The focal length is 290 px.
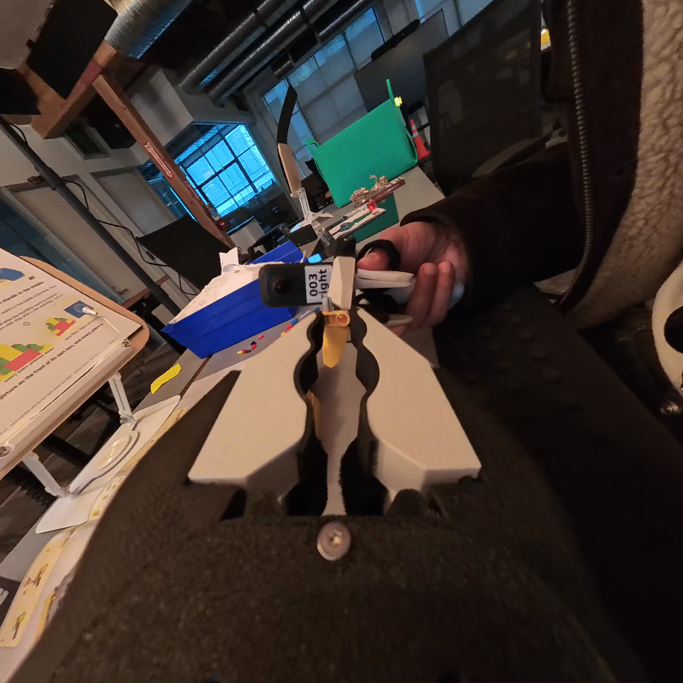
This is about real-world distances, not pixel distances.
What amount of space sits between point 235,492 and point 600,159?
26.3 centimetres

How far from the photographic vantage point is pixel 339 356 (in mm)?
153

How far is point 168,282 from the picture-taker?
4.58 meters

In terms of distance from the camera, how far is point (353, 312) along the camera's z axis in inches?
5.28

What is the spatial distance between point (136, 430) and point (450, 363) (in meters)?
0.55

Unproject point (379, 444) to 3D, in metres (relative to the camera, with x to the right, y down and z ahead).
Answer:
(0.009, 0.026, 0.071)

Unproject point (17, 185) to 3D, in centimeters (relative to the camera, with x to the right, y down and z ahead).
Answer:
(-377.0, -181.6, 333.5)

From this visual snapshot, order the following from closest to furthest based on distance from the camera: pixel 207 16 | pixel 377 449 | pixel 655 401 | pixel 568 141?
1. pixel 377 449
2. pixel 655 401
3. pixel 568 141
4. pixel 207 16

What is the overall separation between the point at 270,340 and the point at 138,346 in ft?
0.72

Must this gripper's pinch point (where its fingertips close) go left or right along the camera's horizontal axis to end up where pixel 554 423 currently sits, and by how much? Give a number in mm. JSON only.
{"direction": "right", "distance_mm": 121}

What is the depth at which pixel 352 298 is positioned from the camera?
17.1cm

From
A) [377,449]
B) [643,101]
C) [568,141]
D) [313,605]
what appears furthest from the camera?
[568,141]

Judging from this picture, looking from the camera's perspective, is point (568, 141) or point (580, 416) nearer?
point (580, 416)

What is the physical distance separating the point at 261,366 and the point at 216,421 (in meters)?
0.02

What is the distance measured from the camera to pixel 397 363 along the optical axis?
9.7 centimetres

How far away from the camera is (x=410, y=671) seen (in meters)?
0.04

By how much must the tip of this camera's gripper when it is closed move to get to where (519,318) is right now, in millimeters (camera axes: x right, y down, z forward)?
(147, -4, 83)

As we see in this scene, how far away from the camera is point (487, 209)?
0.26 m

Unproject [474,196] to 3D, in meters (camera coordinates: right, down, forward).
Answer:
(0.123, -0.134, 0.265)

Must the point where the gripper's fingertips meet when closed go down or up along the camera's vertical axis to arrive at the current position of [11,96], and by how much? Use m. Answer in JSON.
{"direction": "up", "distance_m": 0.486}

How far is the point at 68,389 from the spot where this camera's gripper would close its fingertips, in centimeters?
42.7

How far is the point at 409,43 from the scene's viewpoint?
15.601 feet

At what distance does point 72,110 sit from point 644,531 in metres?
5.75

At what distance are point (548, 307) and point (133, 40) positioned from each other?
4.25m

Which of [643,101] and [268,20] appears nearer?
[643,101]

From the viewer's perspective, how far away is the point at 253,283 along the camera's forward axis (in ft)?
1.71

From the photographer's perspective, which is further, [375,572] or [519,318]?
[519,318]
